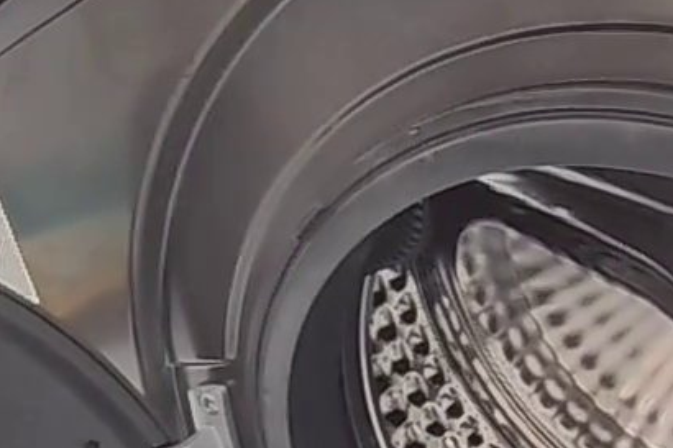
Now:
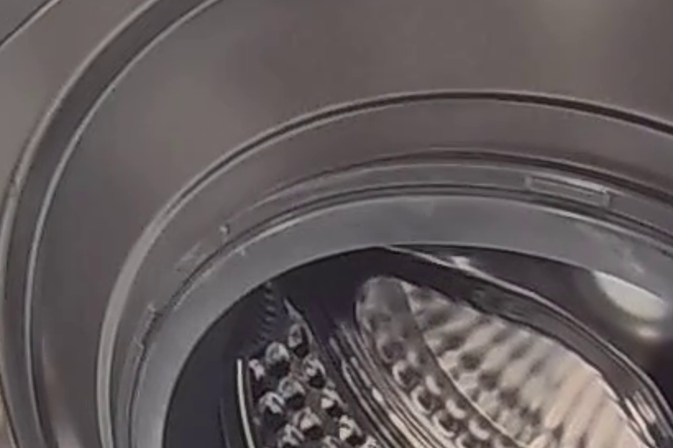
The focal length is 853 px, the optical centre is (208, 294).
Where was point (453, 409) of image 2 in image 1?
[534, 366]
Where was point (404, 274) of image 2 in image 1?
[513, 221]
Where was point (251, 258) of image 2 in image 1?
[437, 163]
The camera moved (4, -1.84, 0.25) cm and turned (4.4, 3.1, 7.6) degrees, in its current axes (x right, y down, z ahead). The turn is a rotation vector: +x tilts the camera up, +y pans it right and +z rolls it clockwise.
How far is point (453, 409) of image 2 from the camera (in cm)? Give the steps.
Match in image 1: (534, 366)
Lens distortion: too large to triangulate
Estimated depth: about 58.7 cm
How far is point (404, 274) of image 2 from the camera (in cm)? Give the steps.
Match in image 1: (513, 221)
Lens distortion: too large to triangulate
Estimated depth: about 59.8 cm
